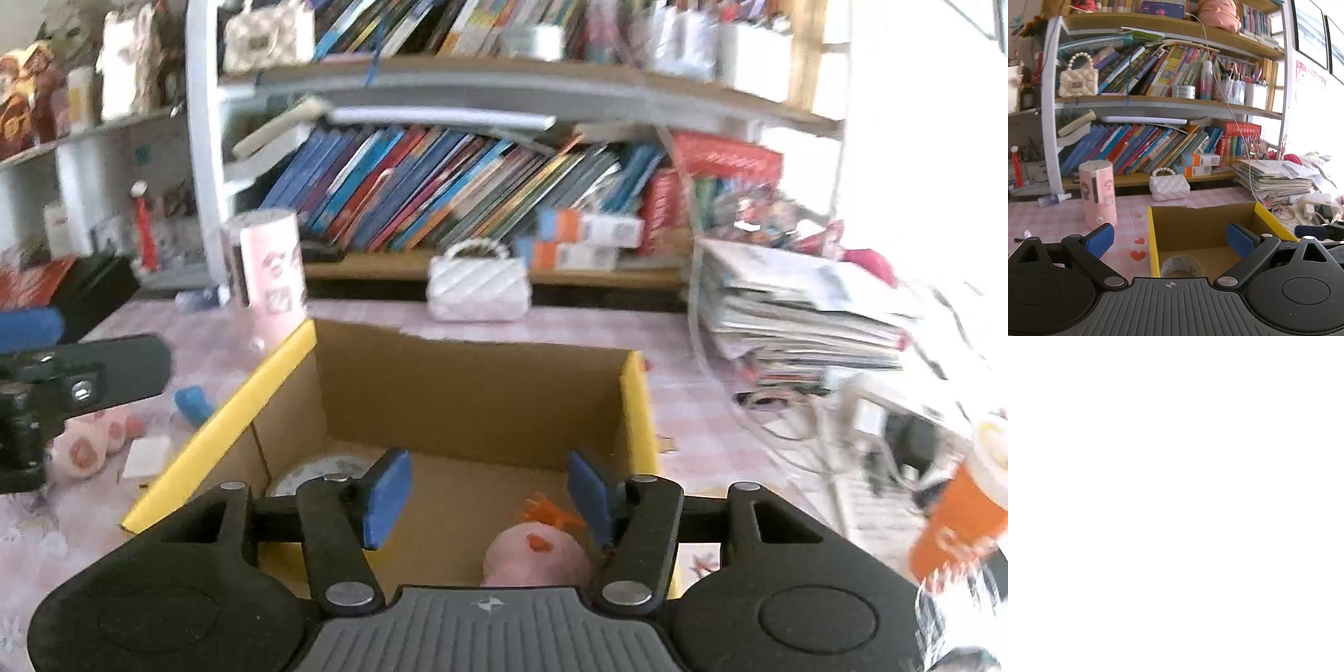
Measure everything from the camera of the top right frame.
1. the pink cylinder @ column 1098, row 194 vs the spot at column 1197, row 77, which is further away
the spot at column 1197, row 77
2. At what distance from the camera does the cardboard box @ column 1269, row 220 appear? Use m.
about 0.346 m
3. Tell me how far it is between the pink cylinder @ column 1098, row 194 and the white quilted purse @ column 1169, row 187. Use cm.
about 26.1 cm
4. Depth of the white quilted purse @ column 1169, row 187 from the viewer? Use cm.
about 61.8 cm
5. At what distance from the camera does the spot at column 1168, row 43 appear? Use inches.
about 23.6 in
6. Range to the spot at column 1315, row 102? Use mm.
about 1240 mm
